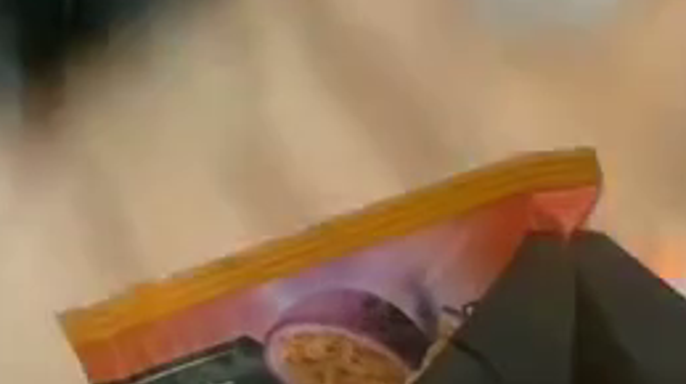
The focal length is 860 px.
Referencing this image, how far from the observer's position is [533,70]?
17.20 inches

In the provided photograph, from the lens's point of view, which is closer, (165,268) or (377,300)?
(377,300)

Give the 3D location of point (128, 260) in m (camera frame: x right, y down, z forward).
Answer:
(-0.106, 0.034, 0.463)

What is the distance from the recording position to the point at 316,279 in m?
0.12

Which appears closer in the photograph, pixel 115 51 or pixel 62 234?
pixel 62 234

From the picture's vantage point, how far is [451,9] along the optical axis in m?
0.48

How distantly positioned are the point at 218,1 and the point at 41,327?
22.3 centimetres

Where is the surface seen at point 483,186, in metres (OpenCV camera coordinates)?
(0.018, -0.001, 0.110)

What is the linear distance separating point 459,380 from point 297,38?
0.46 m

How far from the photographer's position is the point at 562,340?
0.07 meters

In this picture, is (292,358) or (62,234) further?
(62,234)

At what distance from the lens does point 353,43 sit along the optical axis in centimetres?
49.5

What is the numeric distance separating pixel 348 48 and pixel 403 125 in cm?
7.2

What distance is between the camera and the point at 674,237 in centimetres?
35.9

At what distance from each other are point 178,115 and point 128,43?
82 mm

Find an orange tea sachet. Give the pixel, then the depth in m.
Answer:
(337, 329), 0.117 m

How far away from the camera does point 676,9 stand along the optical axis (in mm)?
425

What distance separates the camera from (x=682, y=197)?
1.205 feet
